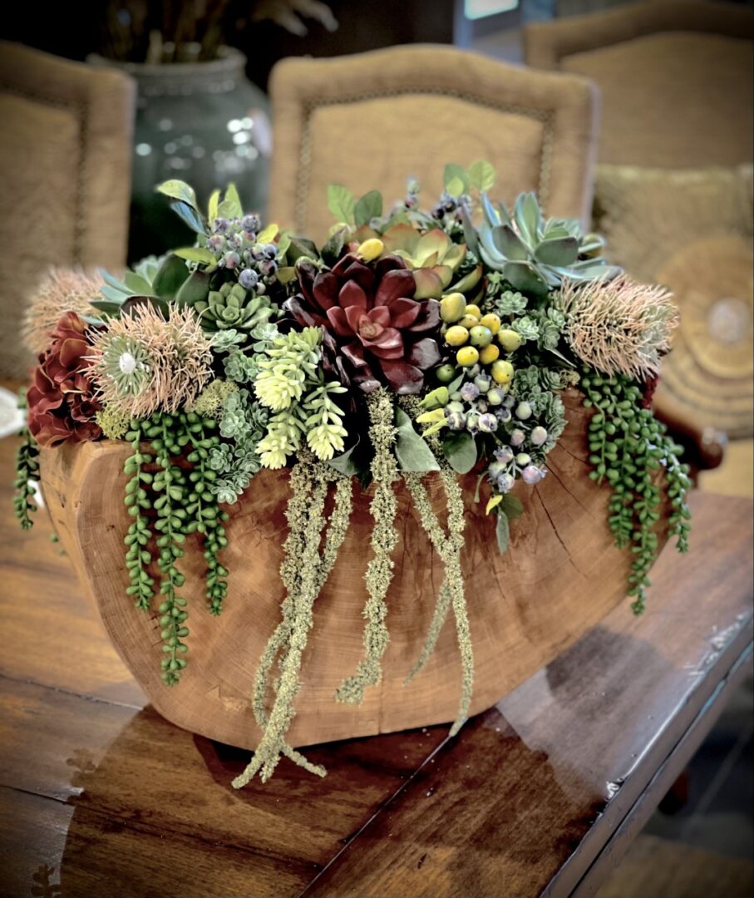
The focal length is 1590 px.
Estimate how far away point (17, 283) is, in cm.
257.9
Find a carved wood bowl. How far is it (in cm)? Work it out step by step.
Location: (229, 647)
Edge pixels: (95, 602), (625, 588)
Span in pixels = √((625 - 95)² + (602 - 588)²) = 530 px
Actual span ≈ 45.2 cm
Depth = focal length · actual span / span in pixels = 1590 · 45.2 / 530 = 135.6 cm
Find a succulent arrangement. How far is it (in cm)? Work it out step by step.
Location: (350, 399)
Edge pixels: (27, 436), (657, 361)
Span in pixels = √((657 - 27)² + (436 - 361)²) = 634 px
Actual span ≈ 50.5 cm
Depth = focal length · actual span / span in pixels = 1590 · 50.5 / 634 = 126.6 cm
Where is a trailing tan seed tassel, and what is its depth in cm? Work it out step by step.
Location: (298, 608)
Edge pixels: (263, 781), (325, 465)
Span in pixels = √((325 - 263)² + (781 - 465)²) = 322 px
Actual span ≈ 26.0 cm
Depth = focal length · actual span / span in pixels = 1590 · 26.0 / 322 = 128.4 cm
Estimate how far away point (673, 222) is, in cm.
273.5
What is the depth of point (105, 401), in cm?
122.1
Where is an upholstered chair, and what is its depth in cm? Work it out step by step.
Location: (424, 130)
Edge pixels: (276, 130), (593, 126)
Span in pixels = √((593 - 276)² + (130 - 126)²) = 317 px
Actual span ≈ 48.2 cm
Depth = focal length · actual span / span in pixels = 1590 · 48.2 / 317 = 241.8 cm
